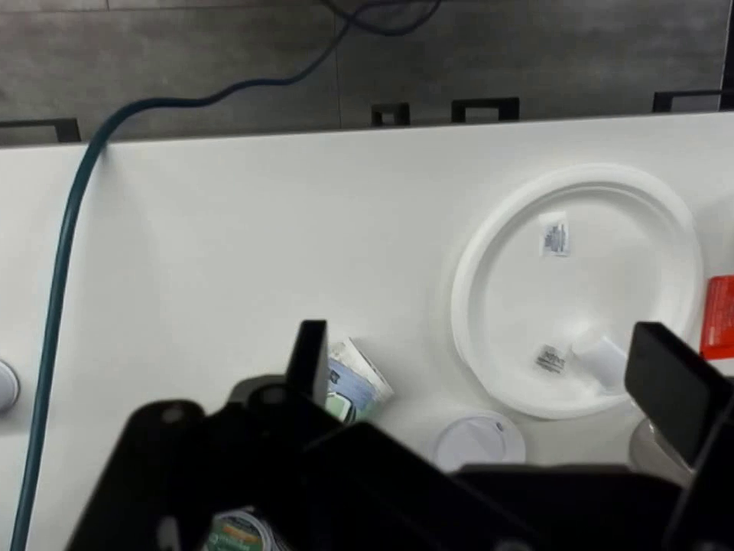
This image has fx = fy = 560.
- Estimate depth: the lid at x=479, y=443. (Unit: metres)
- Depth: 0.510 m.
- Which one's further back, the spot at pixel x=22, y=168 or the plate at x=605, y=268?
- The plate at x=605, y=268 is deeper.
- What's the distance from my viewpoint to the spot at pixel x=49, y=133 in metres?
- Maybe 1.008 m.
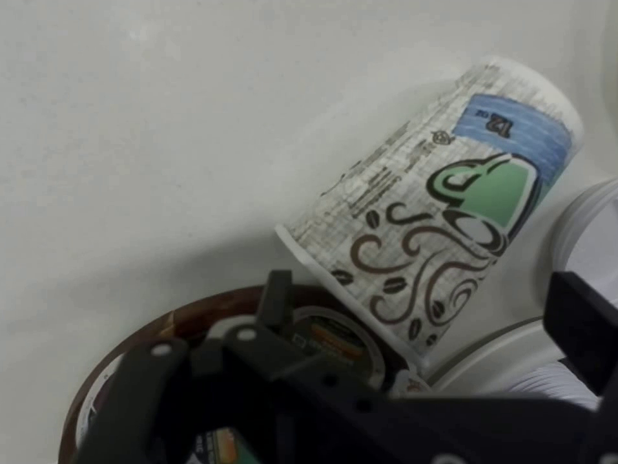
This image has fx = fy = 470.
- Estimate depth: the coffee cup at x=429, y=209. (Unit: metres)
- Depth: 0.168 m.
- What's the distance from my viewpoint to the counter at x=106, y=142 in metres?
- Maybe 0.193 m.
